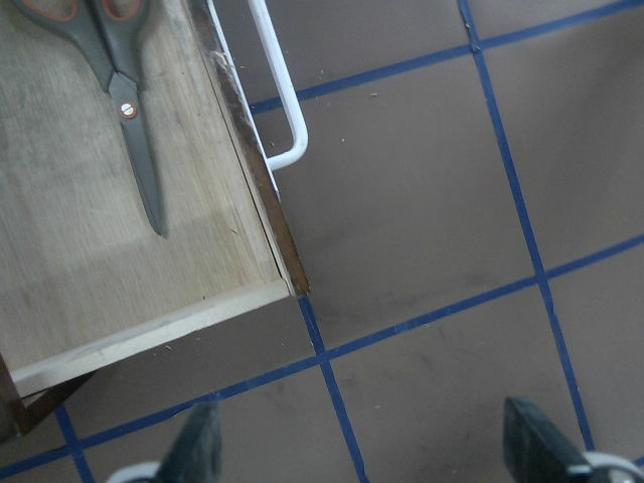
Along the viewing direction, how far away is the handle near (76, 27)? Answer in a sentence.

I'd say 285 mm.

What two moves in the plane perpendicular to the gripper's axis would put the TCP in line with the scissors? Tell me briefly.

About 152 mm left and 174 mm up.

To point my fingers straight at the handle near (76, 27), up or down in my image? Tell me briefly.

Should be up.

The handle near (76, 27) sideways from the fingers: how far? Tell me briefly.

From here, 165 mm left.

